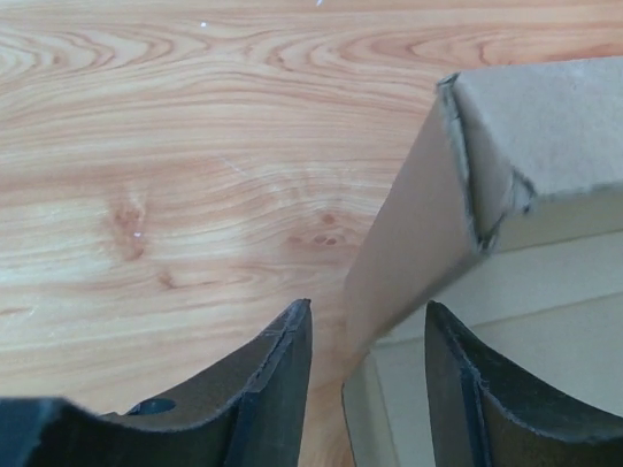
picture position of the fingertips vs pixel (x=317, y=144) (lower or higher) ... lower
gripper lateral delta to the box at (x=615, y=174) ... 1.7 inches right
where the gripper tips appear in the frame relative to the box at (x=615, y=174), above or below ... below
